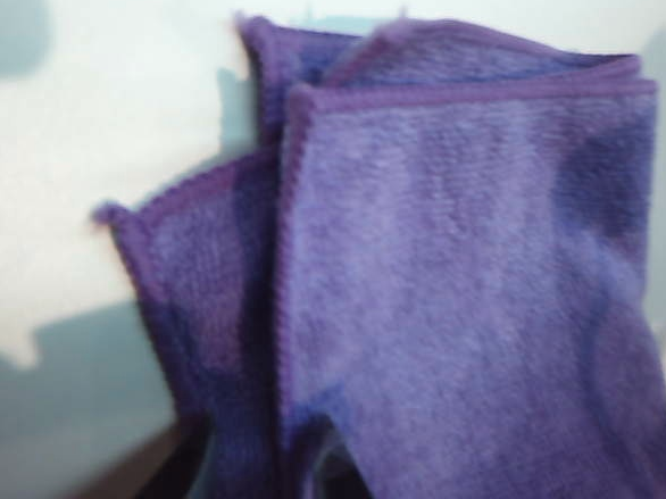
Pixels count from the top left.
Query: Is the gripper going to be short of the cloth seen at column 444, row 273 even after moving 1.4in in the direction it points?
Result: Yes.
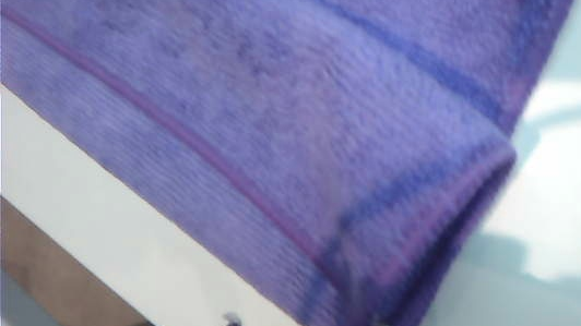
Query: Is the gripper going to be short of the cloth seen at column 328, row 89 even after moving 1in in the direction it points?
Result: Yes.
